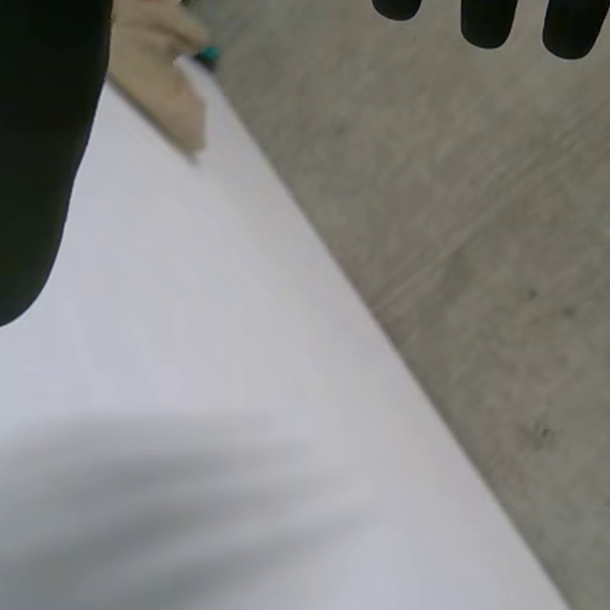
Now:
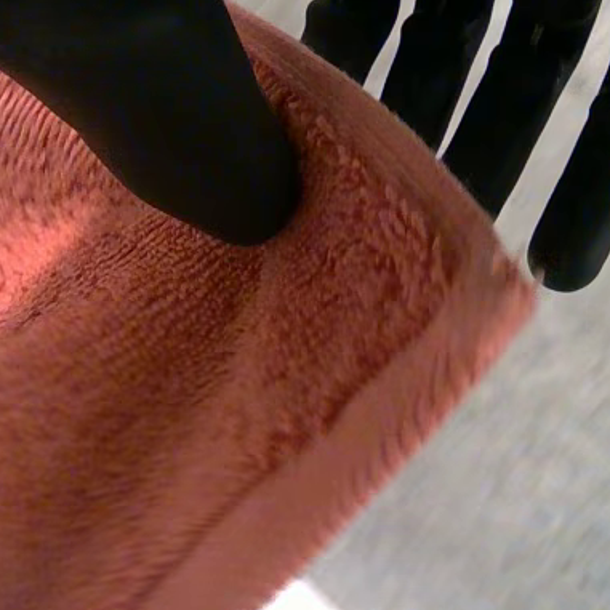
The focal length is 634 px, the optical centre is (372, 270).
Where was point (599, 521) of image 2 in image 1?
out of view
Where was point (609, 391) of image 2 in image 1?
out of view
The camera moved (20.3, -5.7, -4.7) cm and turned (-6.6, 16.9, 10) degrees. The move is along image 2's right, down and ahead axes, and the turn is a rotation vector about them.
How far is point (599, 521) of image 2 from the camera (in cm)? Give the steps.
Same point in image 1: out of view, so can't triangulate
Estimated depth: about 60.4 cm
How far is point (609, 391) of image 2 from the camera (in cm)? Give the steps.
Same point in image 1: out of view, so can't triangulate
Estimated depth: about 60.5 cm
